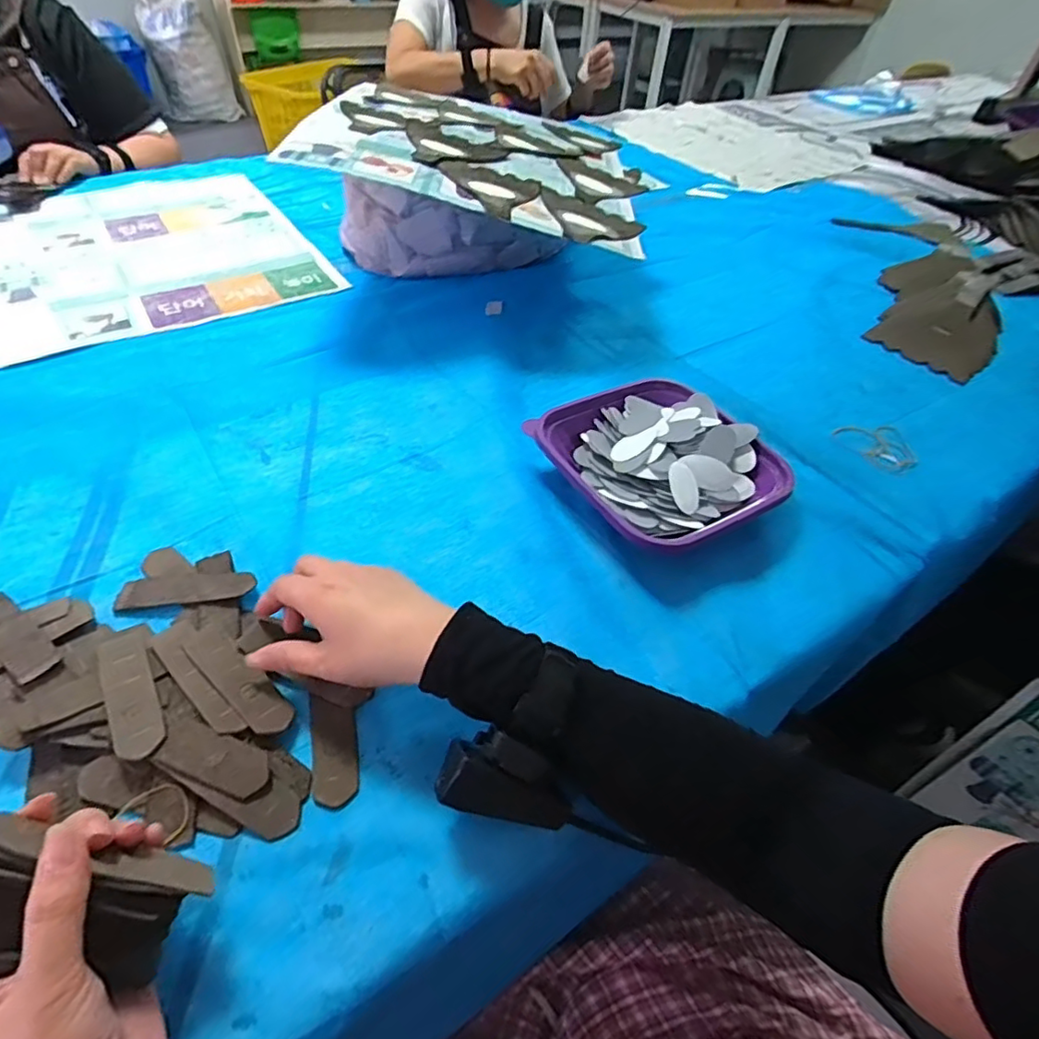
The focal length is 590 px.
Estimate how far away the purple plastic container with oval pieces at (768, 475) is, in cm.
52.4
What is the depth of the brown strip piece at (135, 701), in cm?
36.2
